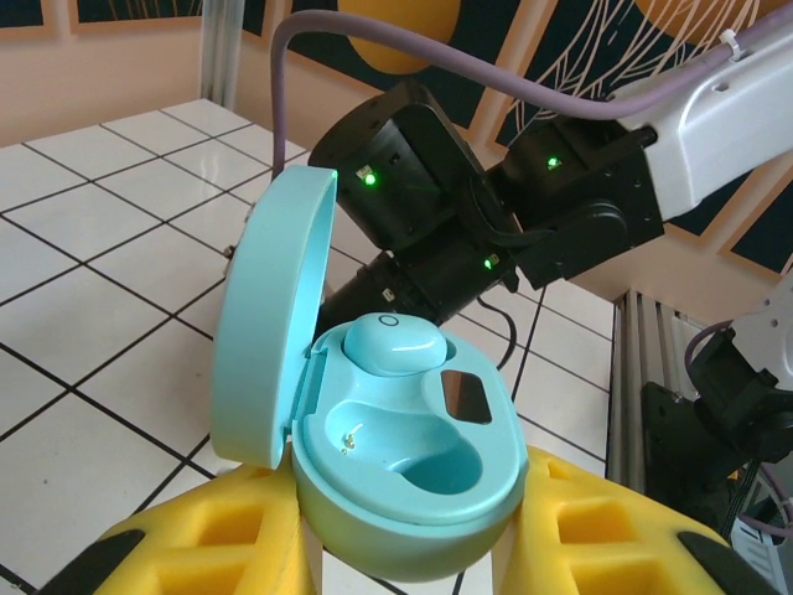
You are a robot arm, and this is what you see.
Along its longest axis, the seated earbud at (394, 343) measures 2.0 centimeters.
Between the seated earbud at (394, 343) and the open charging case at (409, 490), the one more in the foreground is the open charging case.
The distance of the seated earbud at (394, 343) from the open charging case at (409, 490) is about 2.9 centimeters.
